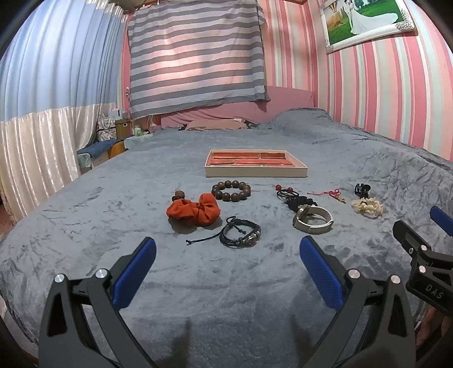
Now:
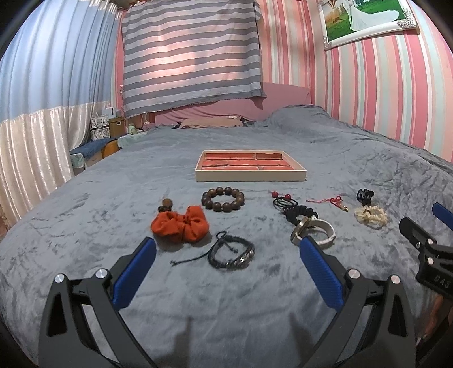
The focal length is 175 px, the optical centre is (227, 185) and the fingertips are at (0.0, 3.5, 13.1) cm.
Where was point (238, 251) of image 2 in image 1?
[246, 232]
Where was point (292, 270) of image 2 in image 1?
[294, 248]
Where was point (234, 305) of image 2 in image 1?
[244, 275]
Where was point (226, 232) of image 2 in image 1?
[235, 216]
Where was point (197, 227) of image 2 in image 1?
[210, 211]
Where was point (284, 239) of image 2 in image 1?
[287, 223]
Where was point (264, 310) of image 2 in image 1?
[270, 280]
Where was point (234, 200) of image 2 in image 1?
[241, 192]
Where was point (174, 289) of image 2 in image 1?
[190, 264]
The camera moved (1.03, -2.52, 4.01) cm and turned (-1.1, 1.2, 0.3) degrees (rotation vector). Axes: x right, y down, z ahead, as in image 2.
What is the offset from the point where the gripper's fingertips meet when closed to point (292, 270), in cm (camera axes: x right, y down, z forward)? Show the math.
Same point in image 1: (294, 248)
Lens distortion: too large to triangulate
Depth ≈ 21.2 cm
Right of the camera ≈ 9.2 cm
Down from the camera ≈ 11.9 cm
Offset = (right, down, depth) − fingertips = (9.2, 11.9, 21.2) − (0.0, 3.5, 13.1) = (9.2, 8.4, 8.1) cm
Is that point where the fingertips would close? no
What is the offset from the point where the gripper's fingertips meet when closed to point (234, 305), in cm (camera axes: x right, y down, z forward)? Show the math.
Same point in image 1: (244, 275)
Lens distortion: too large to triangulate
Depth ≈ 16.5 cm
Right of the camera ≈ 0.8 cm
Down from the camera ≈ 13.8 cm
Offset = (right, down, depth) − fingertips = (0.8, 13.8, 16.5) − (0.0, 3.5, 13.1) = (0.8, 10.3, 3.4) cm
Is that point where the fingertips would close? no
